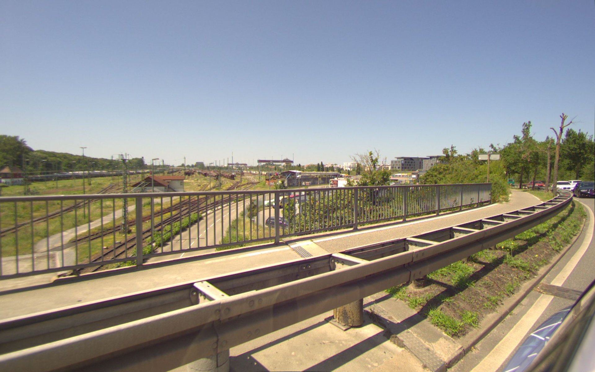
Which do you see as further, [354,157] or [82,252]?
[82,252]

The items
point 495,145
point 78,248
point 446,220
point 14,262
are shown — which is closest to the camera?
point 446,220

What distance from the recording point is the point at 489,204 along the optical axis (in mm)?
14282

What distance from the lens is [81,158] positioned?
2120 inches

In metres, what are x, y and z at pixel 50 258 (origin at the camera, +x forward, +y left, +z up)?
(32.91, 26.00, -7.81)

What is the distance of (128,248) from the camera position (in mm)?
37803

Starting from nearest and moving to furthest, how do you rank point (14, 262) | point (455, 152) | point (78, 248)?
point (14, 262), point (78, 248), point (455, 152)

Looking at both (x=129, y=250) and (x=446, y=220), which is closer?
(x=446, y=220)

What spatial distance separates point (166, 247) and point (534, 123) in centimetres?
5587

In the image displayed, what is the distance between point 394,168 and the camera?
740 inches

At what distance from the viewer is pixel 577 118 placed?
19088 millimetres

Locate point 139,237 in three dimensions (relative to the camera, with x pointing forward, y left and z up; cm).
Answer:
(4302, 2153, -743)

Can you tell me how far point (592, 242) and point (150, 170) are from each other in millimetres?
39507

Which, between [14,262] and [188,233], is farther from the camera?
[188,233]

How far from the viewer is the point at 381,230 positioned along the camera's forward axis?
23.4 ft

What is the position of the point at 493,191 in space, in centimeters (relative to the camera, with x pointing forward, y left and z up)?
(1601, -1040, -45)

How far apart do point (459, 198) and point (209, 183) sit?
61188 millimetres

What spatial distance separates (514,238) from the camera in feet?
20.1

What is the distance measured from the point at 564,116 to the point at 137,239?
46.5 metres

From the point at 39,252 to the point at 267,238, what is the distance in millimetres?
26086

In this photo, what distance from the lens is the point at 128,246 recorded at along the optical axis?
38138 millimetres

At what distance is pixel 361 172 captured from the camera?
61.6ft

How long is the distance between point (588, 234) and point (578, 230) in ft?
1.42
